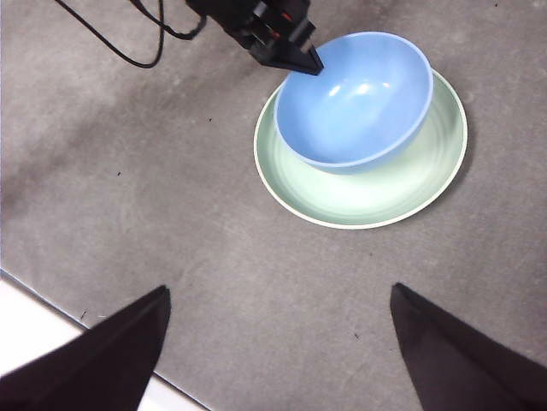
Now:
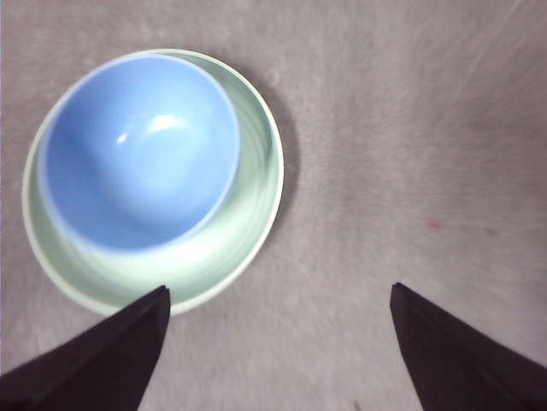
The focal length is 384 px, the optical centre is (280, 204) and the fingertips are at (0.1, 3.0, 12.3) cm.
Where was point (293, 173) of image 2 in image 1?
[463, 170]
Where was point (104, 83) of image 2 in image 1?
[346, 46]
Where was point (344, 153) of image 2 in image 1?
[513, 168]
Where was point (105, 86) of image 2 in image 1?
[345, 49]
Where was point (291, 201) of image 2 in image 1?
[454, 190]
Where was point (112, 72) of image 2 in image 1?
[356, 40]
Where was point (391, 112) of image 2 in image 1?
out of view
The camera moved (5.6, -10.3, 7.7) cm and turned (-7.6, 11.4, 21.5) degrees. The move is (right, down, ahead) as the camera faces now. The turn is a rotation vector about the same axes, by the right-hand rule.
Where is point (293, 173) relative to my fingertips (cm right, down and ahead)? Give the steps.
Match in image 1: (463, 170)
Lens distortion: small
Without the rotation = (463, 170) rotated by (7.6, -11.4, -21.5) degrees = (349, 74)
Disparity in y = 74 - 173 = -99 px
Pixels from centre = 74 - 204 = -130 px
Depth = (focal length * move down - pixels from centre * move ahead) / disparity = (384 * (-10.3) - (-130) * 7.7) / (-99) = (-3955.2 - (-1001)) / (-99) = -2954.2 / (-99) = 29.8 cm
Right of the camera = (x - centre x) * depth / focal length = (293 - 280) * 29.8 / 384 = 1.0 cm
Down from the camera = (y - centre y) * depth / focal length = (173 - 204) * 29.8 / 384 = -2.4 cm
Offset = (right, down, depth) - fingertips = (1.0, -2.4, 29.8) - (0.1, 3.0, 12.3) = (0.9, -5.4, 17.5) cm
Between the fingers? no
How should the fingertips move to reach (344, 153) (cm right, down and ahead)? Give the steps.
Match in image 1: (513, 168)
Lens distortion: small
Without the rotation = (513, 168) rotated by (7.6, -11.4, -21.5) degrees = (390, 57)
Disparity in y = 57 - 153 = -96 px
Pixels from centre = 57 - 204 = -147 px
Depth = (focal length * move down - pixels from centre * move ahead) / disparity = (384 * (-10.3) - (-147) * 7.7) / (-96) = (-3955.2 - (-1131.9)) / (-96) = -2823.3 / (-96) = 29.4 cm
Right of the camera = (x - centre x) * depth / focal length = (344 - 280) * 29.4 / 384 = 4.9 cm
Down from the camera = (y - centre y) * depth / focal length = (153 - 204) * 29.4 / 384 = -3.9 cm
Offset = (right, down, depth) - fingertips = (4.9, -3.9, 29.4) - (0.1, 3.0, 12.3) = (4.8, -6.9, 17.1) cm
Between the fingers? no
